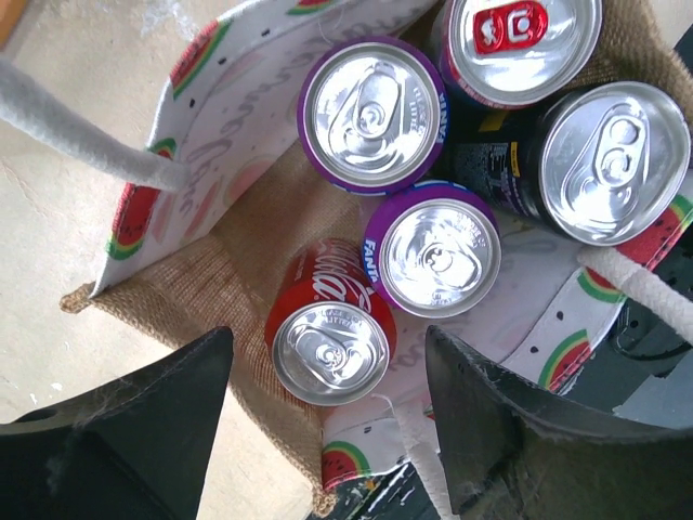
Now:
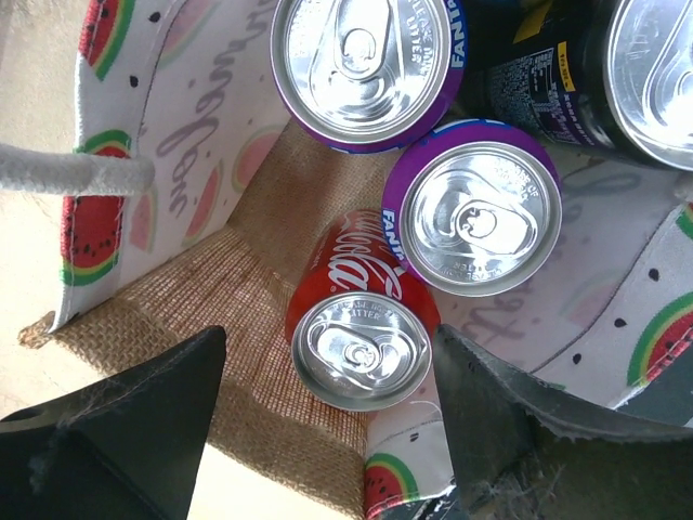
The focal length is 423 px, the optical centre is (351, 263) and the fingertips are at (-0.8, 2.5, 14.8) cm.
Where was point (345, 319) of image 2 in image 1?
[322, 324]
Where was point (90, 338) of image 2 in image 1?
[123, 302]
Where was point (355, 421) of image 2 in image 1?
[316, 415]
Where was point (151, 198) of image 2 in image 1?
[172, 198]
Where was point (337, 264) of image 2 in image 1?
[320, 278]
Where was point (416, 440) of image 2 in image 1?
[369, 432]
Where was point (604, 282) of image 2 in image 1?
[525, 319]
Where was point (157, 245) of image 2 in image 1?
[166, 239]
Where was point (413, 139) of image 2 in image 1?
[397, 188]
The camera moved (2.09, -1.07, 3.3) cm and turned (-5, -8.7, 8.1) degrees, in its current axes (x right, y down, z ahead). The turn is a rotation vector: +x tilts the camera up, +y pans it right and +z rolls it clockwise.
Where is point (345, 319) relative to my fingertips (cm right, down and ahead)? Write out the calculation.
Same point in image 1: (322, 324)
Lens distortion: small
With the camera's turn undone = (322, 324) rotated by (5, 8.7, -8.1) degrees = (392, 286)
Disparity in x = 392 - 345 = 47 px
Pixels from centre = 392 - 351 = 41 px
Depth = (focal length · move right - pixels from centre · move ahead) / disparity = (423 · 2.09 - 41 · 3.3) / 47 = (884.07 - 135.3) / 47 = 748.77 / 47 = 15.9 cm
Right of the camera = (x - centre x) · depth / focal length = (345 - 351) · 15.9 / 423 = -0.2 cm
Down from the camera = (y - centre y) · depth / focal length = (319 - 263) · 15.9 / 423 = 2.1 cm
From the fingertips = (right, down, depth) - fingertips = (-0.2, 2.1, 15.9) - (-0.8, 2.5, 14.8) = (0.6, -0.4, 1.1) cm
Between the fingers? maybe
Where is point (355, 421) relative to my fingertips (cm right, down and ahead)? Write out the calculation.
Same point in image 1: (316, 415)
Lens distortion: small
With the camera's turn undone = (316, 415) rotated by (5, 8.7, -8.1) degrees = (399, 374)
Disparity in y = 374 - 421 = -47 px
Pixels from centre = 374 - 263 = 111 px
Depth = (focal length · move down - pixels from centre · move ahead) / disparity = (423 · (-1.07) - 111 · 3.3) / (-47) = (-452.61 - 366.3) / (-47) = -818.91 / (-47) = 17.4 cm
Right of the camera = (x - centre x) · depth / focal length = (355 - 351) · 17.4 / 423 = 0.2 cm
Down from the camera = (y - centre y) · depth / focal length = (421 - 263) · 17.4 / 423 = 6.5 cm
From the fingertips = (right, down, depth) - fingertips = (0.2, 6.5, 17.4) - (-0.8, 2.5, 14.8) = (1.0, 4.0, 2.6) cm
Between the fingers? no
